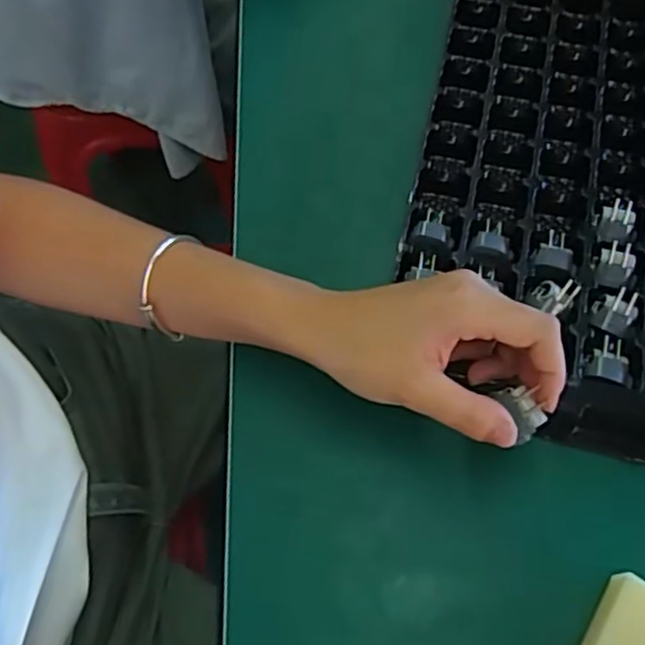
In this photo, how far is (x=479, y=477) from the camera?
39.6 cm

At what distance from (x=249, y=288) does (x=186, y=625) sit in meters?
0.291

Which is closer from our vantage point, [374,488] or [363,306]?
[363,306]

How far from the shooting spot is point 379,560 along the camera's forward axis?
0.381m

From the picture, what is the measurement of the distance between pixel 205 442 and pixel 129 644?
162 millimetres

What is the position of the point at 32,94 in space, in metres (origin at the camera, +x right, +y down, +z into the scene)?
(-0.344, -0.270, 0.801)

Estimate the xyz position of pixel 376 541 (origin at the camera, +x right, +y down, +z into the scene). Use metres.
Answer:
(0.030, 0.119, 0.385)

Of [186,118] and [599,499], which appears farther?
[186,118]

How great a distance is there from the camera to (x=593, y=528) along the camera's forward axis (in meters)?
0.385

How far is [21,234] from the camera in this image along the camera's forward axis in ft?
1.303

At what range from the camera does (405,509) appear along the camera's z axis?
391 mm

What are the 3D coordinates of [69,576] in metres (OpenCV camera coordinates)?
(-0.145, 0.145, 0.409)

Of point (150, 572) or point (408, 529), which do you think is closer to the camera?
point (408, 529)

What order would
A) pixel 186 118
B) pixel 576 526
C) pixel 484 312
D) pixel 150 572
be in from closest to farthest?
pixel 484 312, pixel 576 526, pixel 150 572, pixel 186 118

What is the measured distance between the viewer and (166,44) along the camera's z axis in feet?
2.311

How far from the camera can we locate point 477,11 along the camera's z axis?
52.1cm

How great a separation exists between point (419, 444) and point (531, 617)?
0.105 meters

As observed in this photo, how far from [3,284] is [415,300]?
25.6cm

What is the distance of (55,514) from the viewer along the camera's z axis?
403 mm

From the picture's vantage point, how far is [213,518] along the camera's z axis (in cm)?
66.2

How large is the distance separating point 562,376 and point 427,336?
2.72 inches

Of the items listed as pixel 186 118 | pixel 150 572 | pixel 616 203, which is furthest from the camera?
pixel 186 118

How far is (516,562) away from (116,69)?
63.4cm
